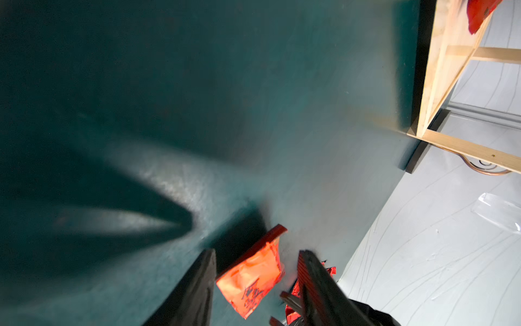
<question>left/right + up/down from the tool axis to the red bag at (256, 272)
[cm]</question>
<answer>left by 0.1, down by 3.9</answer>
<question>Camera-to-red bag at (256, 272) range (cm)?</question>
<answer>13.0</answer>
